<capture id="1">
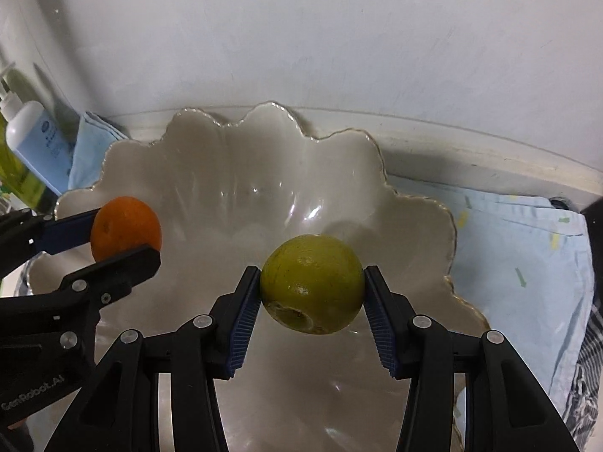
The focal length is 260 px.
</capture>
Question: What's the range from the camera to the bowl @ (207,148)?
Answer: It's 0.170 m away.

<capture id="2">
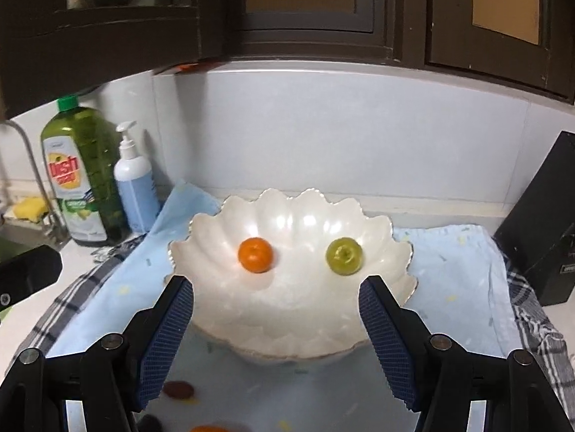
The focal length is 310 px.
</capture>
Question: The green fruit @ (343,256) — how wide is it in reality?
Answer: 0.048 m or so.

